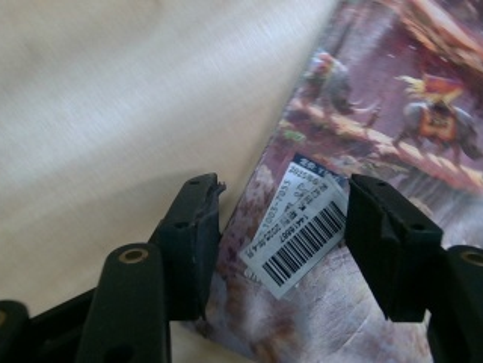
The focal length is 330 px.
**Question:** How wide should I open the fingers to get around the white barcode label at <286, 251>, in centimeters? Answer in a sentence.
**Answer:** Measured across, the white barcode label at <286, 251> comes to 1.7 centimeters.

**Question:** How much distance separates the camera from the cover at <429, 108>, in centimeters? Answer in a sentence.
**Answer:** The cover at <429, 108> appears at a camera distance of 12.0 centimeters.

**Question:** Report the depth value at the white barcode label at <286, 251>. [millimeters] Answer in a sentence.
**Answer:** The camera sees the white barcode label at <286, 251> at a depth of 97 millimeters.

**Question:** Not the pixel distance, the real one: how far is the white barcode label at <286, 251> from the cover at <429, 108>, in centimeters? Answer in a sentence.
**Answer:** Measured point to point, the white barcode label at <286, 251> and the cover at <429, 108> are 7.7 centimeters apart.

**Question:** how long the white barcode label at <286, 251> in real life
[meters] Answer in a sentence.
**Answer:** The actual length of the white barcode label at <286, 251> is close to 0.038 meters.

